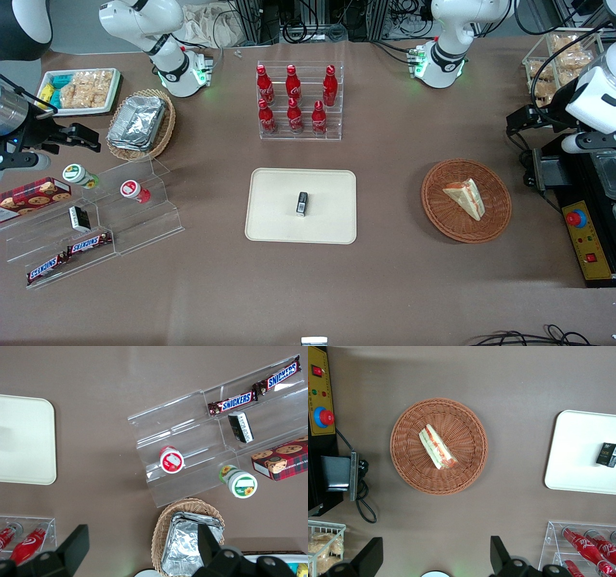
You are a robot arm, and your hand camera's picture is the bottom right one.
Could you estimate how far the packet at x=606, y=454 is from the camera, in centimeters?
60.0cm
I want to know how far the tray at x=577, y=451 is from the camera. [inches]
24.5in
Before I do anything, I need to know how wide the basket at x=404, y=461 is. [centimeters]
29.4cm
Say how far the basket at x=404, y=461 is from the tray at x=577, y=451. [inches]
22.5in
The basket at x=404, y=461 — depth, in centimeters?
59.0cm
